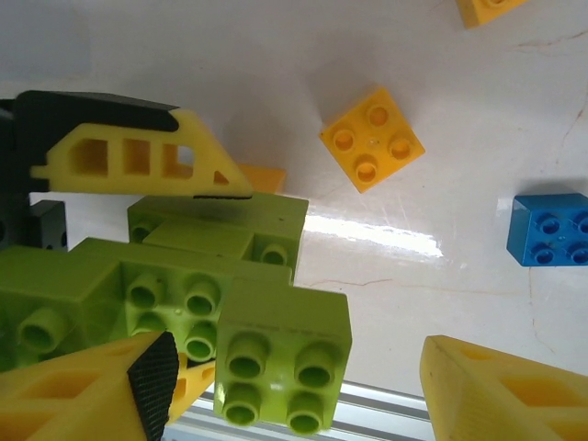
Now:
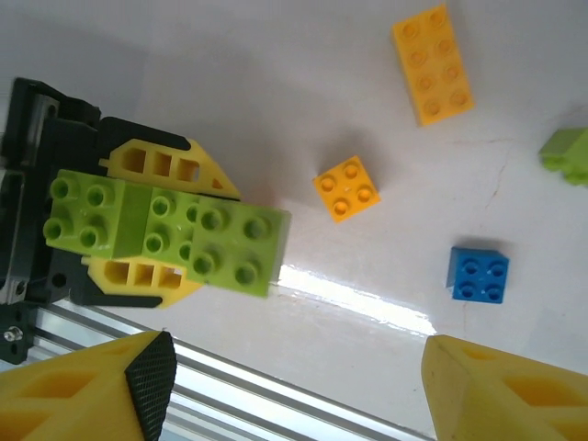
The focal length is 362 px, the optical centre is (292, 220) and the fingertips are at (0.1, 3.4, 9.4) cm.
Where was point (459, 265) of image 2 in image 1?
[532, 223]
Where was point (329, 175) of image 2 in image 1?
[345, 123]
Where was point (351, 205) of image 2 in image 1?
[381, 164]
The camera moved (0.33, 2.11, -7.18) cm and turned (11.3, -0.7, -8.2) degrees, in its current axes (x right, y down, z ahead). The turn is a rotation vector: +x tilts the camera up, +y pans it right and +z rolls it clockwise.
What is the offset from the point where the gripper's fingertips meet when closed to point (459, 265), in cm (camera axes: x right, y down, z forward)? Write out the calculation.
Match in image 1: (532, 223)
Lens distortion: small
With the camera's turn undone = (532, 223) rotated by (-11.3, 0.7, 8.2) degrees = (538, 332)
Parallax in x = 538 - 459 = 79 px
Pixels from centre = 538 - 292 = 246 px
Depth = (focal length * move right - pixels from centre * move ahead) / parallax = (362 * 0.33 - 246 * (-7.18)) / 79 = (119.46 - (-1766.28)) / 79 = 1885.74 / 79 = 23.9 cm
Right of the camera = (x - centre x) * depth / focal length = (459 - 292) * 23.9 / 362 = 11.0 cm
Down from the camera = (y - centre y) * depth / focal length = (265 - 220) * 23.9 / 362 = 3.0 cm
Offset = (right, down, depth) - fingertips = (11.0, 3.0, 23.9) - (0.1, 3.4, 9.4) = (10.9, -0.4, 14.5) cm
Would the fingertips close on that exact spot? no
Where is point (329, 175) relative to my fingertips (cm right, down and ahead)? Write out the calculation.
Match in image 1: (345, 123)
Lens distortion: small
With the camera's turn undone = (345, 123) rotated by (-11.3, 0.7, 8.2) degrees = (356, 205)
Parallax in y = 205 - 175 = 30 px
Pixels from centre = 205 - 220 = -15 px
Depth = (focal length * move down - pixels from centre * move ahead) / parallax = (362 * 2.11 - (-15) * (-7.18)) / 30 = (763.82 - 107.7) / 30 = 656.12 / 30 = 21.9 cm
Right of the camera = (x - centre x) * depth / focal length = (329 - 292) * 21.9 / 362 = 2.2 cm
Down from the camera = (y - centre y) * depth / focal length = (175 - 220) * 21.9 / 362 = -2.7 cm
Offset = (right, down, depth) - fingertips = (2.2, -2.7, 21.9) - (0.1, 3.4, 9.4) = (2.1, -6.1, 12.5) cm
Would the fingertips close on that exact spot? no
